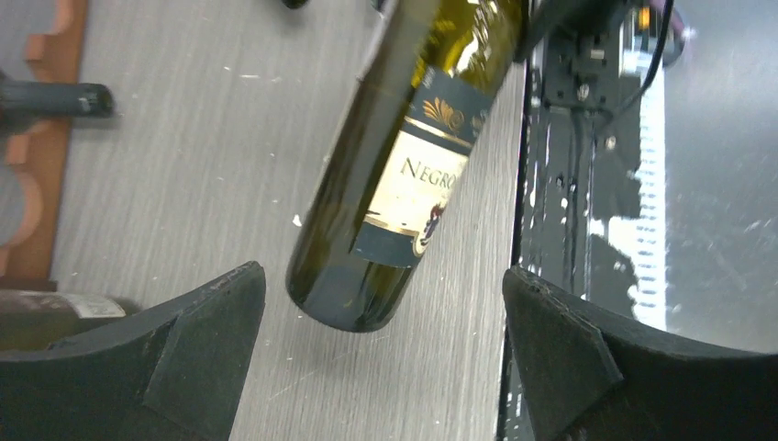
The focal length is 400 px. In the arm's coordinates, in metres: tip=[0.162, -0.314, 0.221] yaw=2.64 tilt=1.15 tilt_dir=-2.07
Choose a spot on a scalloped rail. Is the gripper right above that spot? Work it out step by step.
Scalloped rail: pixel (36, 152)
Where the gripper would land: (385, 291)
Error right in the picture ≈ -0.297 m
Error up in the picture ≈ 0.127 m
Picture right, in the arm's axes = (cos(yaw), sin(yaw)) = (cos(2.64), sin(2.64)) = (-0.877, 0.481)
Picture up, in the arm's axes = (-sin(yaw), cos(yaw)) = (-0.481, -0.877)
Move = error right × picture right + error up × picture up = -0.297 × (-0.877, 0.481) + 0.127 × (-0.481, -0.877) = (0.199, -0.254) m
Goal = tip + move = (0.162, -0.314) + (0.199, -0.254) = (0.361, -0.568) m
Distance to move = √(0.199² + (-0.254)²) = 0.323 m
Lined up (within 0.02 m)? 0.323 ≥ 0.02, so no
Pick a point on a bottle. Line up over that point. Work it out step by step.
Bottle: pixel (430, 77)
Where the gripper would land: (385, 291)
Error right in the picture ≈ 0.023 m
Error up in the picture ≈ 0.090 m
Picture right, in the arm's axes = (cos(yaw), sin(yaw)) = (cos(2.64), sin(2.64)) = (-0.877, 0.481)
Picture up, in the arm's axes = (-sin(yaw), cos(yaw)) = (-0.481, -0.877)
Move = error right × picture right + error up × picture up = 0.023 × (-0.877, 0.481) + 0.090 × (-0.481, -0.877) = (-0.063, -0.068) m
Goal = tip + move = (0.162, -0.314) + (-0.063, -0.068) = (0.099, -0.382) m
Distance to move = √((-0.063)² + (-0.068)²) = 0.093 m
Already lined up (within 0.02 m)? 0.093 ≥ 0.02, so no
